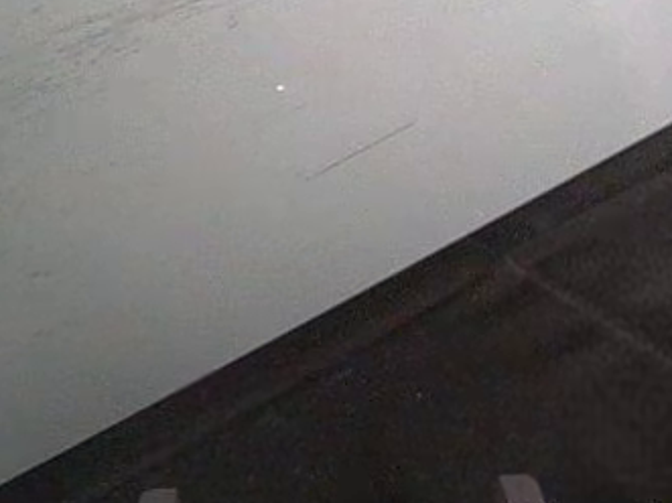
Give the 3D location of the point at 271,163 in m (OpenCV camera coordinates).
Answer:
(-0.059, -0.080, 0.719)

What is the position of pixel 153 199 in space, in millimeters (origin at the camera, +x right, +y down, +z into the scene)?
(-159, -45, 691)

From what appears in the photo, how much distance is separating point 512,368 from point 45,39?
45.4cm

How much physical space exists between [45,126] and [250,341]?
279mm

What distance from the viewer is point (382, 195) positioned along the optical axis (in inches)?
30.46

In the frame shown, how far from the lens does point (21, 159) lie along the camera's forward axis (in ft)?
2.092

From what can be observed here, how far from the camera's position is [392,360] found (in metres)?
0.389

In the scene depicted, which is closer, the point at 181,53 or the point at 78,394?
the point at 181,53

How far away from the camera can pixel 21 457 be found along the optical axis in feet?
2.389

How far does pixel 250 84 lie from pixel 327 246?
176 millimetres

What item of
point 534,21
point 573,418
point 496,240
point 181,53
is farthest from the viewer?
point 534,21

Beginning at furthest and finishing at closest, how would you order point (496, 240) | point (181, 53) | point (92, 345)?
point (92, 345)
point (181, 53)
point (496, 240)

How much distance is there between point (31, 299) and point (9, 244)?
0.053 m

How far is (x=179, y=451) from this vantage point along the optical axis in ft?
1.273

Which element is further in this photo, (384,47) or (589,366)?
(384,47)

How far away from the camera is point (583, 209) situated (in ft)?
1.435

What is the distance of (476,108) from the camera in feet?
2.555

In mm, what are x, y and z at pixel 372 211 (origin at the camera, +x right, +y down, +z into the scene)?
(35, -39, 776)

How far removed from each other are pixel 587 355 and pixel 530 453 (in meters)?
0.057

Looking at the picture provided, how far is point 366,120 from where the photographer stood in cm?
73.9

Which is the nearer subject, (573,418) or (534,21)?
(573,418)

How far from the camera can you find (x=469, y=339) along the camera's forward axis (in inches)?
15.11

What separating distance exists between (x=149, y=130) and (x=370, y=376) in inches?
14.51
